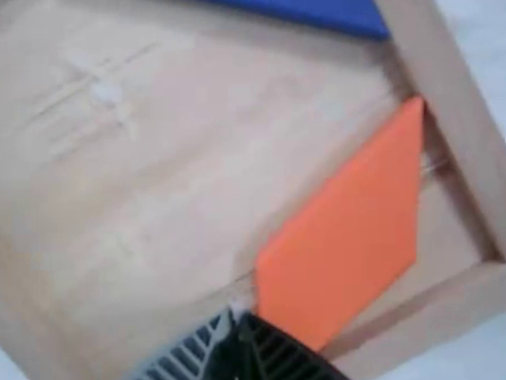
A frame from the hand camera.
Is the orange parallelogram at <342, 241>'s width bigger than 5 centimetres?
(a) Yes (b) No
b
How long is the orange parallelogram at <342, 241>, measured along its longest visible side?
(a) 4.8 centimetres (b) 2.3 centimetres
a
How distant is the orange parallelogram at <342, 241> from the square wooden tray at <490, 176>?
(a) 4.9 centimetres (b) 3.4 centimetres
b
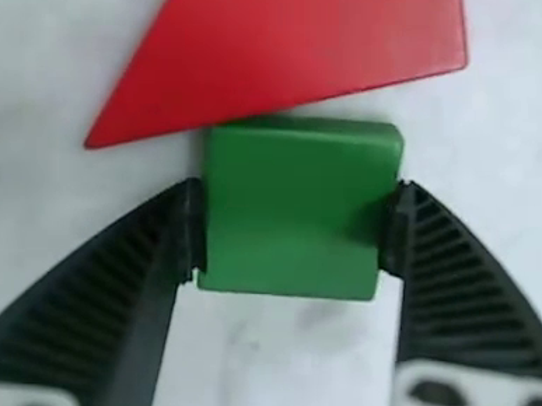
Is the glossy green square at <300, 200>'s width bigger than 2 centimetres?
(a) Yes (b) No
a
